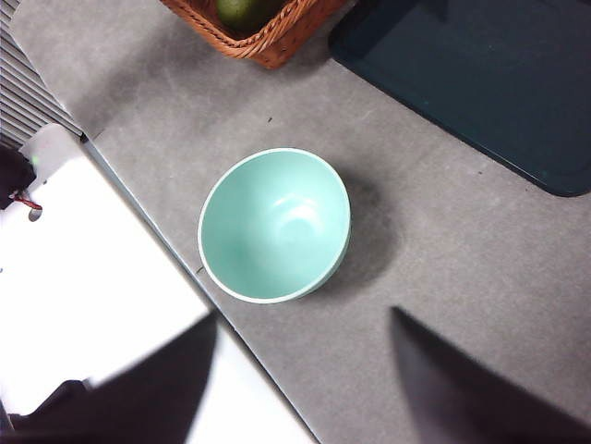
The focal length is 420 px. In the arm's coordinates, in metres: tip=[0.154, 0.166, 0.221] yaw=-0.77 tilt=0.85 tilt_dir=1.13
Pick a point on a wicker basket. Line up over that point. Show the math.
Wicker basket: pixel (270, 46)
Going straight down, the gripper lands at: (399, 371)
Error right in the image ≈ -0.079 m
Error up in the image ≈ 0.264 m
Image right, in the arm's axes = (cos(yaw), sin(yaw)) = (cos(-0.77), sin(-0.77)) = (0.718, -0.696)
Image up, in the arm's axes = (-sin(yaw), cos(yaw)) = (0.696, 0.718)
Move = error right × image right + error up × image up = -0.079 × (0.718, -0.696) + 0.264 × (0.696, 0.718) = (0.127, 0.245) m
New position = tip + move = (0.154, 0.166) + (0.127, 0.245) = (0.281, 0.411) m
Distance to move = √(0.127² + 0.245²) = 0.276 m
Lined up to begin with (within 0.02 m)? 0.276 ≥ 0.02, so no
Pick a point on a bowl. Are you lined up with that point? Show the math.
Bowl: pixel (273, 228)
Going straight down, the gripper lands at: (399, 371)
Error right in the image ≈ -0.095 m
Error up in the image ≈ 0.117 m
Image right, in the arm's axes = (cos(yaw), sin(yaw)) = (cos(-0.77), sin(-0.77)) = (0.718, -0.696)
Image up, in the arm's axes = (-sin(yaw), cos(yaw)) = (0.696, 0.718)
Move = error right × image right + error up × image up = -0.095 × (0.718, -0.696) + 0.117 × (0.696, 0.718) = (0.013, 0.150) m
New position = tip + move = (0.154, 0.166) + (0.013, 0.150) = (0.167, 0.316) m
Distance to move = √(0.013² + 0.150²) = 0.151 m
Lined up (within 0.02 m)? 0.151 ≥ 0.02, so no
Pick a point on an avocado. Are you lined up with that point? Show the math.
Avocado: pixel (247, 16)
Going straight down, the gripper lands at: (399, 371)
Error right in the image ≈ -0.115 m
Error up in the image ≈ 0.333 m
Image right, in the arm's axes = (cos(yaw), sin(yaw)) = (cos(-0.77), sin(-0.77)) = (0.718, -0.696)
Image up, in the arm's axes = (-sin(yaw), cos(yaw)) = (0.696, 0.718)
Move = error right × image right + error up × image up = -0.115 × (0.718, -0.696) + 0.333 × (0.696, 0.718) = (0.149, 0.319) m
New position = tip + move = (0.154, 0.166) + (0.149, 0.319) = (0.303, 0.485) m
Distance to move = √(0.149² + 0.319²) = 0.352 m
Lined up (within 0.02 m)? 0.352 ≥ 0.02, so no
